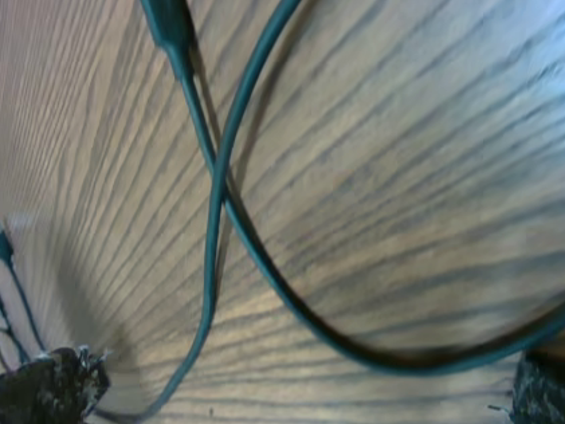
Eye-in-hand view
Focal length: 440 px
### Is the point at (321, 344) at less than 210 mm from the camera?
Yes

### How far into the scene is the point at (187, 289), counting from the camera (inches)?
7.6 in

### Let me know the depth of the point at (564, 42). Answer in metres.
0.072 m

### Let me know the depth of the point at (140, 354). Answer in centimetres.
25.7 cm

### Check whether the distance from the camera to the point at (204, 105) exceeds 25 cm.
No

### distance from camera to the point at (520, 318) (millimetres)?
91 mm

